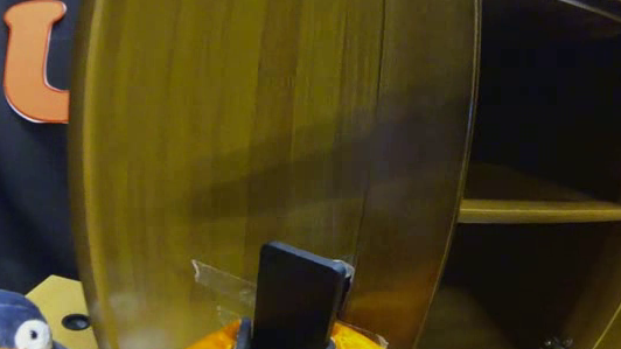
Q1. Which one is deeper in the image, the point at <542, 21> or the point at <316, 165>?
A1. The point at <542, 21>

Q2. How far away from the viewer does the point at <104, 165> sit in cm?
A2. 23.7 centimeters

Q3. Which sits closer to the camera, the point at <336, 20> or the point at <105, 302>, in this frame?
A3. The point at <336, 20>

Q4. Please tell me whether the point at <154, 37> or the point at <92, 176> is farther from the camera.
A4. The point at <92, 176>

